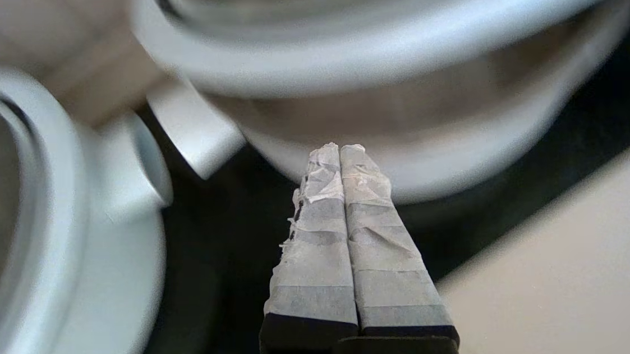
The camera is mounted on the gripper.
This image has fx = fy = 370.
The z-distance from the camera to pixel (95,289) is 26.0cm.
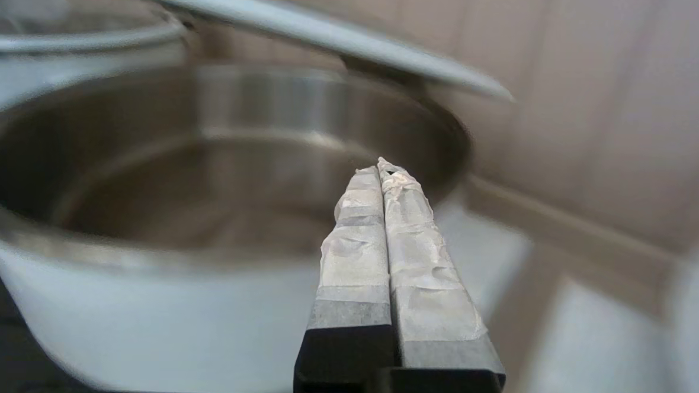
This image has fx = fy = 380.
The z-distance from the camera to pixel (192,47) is 57.6cm.
